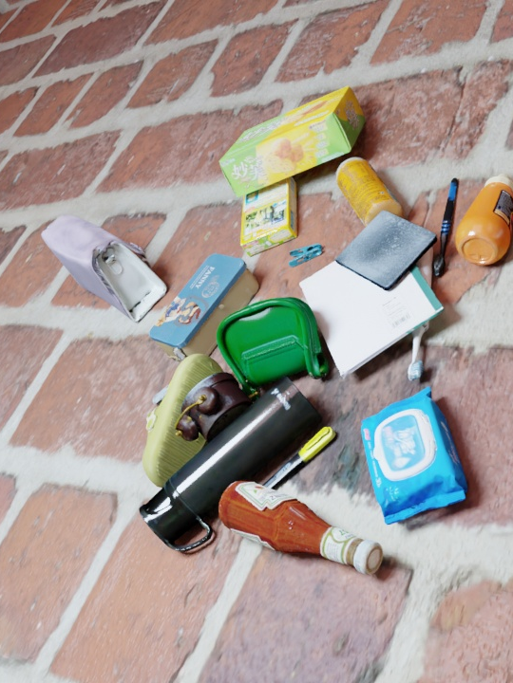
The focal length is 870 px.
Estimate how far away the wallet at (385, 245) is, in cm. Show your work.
Edge pixels: (335, 261), (435, 236)
Physical size parallel to the image plane ~ 13.5 cm
Size in pixels = sqrt((435 - 335)**2 + (261 - 236)**2) = 103 px
Distance = focal length * physical size / size in pixels = 870 * 13.5 / 103 = 114.0 cm
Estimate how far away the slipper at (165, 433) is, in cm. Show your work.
Edge pixels: (193, 354), (161, 487)
Physical size parallel to the image plane ~ 18.1 cm
Size in pixels = sqrt((193 - 161)**2 + (487 - 354)**2) = 137 px
Distance = focal length * physical size / size in pixels = 870 * 18.1 / 137 = 114.9 cm
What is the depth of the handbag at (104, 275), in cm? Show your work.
Edge pixels: (47, 226), (159, 300)
Physical size parallel to the image plane ~ 22.4 cm
Size in pixels = sqrt((159 - 47)**2 + (300 - 226)**2) = 134 px
Distance = focal length * physical size / size in pixels = 870 * 22.4 / 134 = 145.4 cm
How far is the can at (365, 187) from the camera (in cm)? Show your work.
Edge pixels: (354, 156), (398, 216)
Physical size parallel to the image plane ~ 10.7 cm
Size in pixels = sqrt((398 - 354)**2 + (216 - 156)**2) = 74 px
Distance = focal length * physical size / size in pixels = 870 * 10.7 / 74 = 125.8 cm
